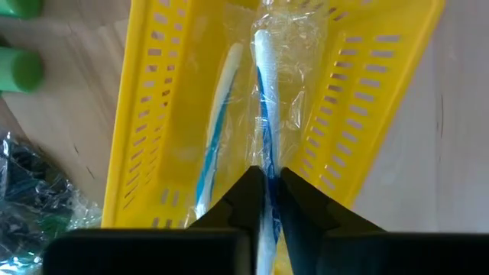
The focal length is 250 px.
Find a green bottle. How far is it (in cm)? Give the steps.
Pixel: (21, 63)
Edge pixels: (21, 50), (21, 92)
Apparent size = 92 - 50 = 42 px
Actual size ~ 2.1 cm
Depth = focal length * actual size / apparent size = 250 * 2.1 / 42 = 12.5 cm
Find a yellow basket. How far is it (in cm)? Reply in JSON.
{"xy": [157, 98], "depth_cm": 12.6}
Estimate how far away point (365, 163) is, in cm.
12.3
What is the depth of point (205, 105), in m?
0.150
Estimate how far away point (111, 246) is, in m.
0.034
